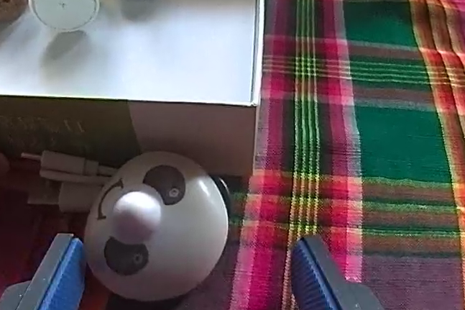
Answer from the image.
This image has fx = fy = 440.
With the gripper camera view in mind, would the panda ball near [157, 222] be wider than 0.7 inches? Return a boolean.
true

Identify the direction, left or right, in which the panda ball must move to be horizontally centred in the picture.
right

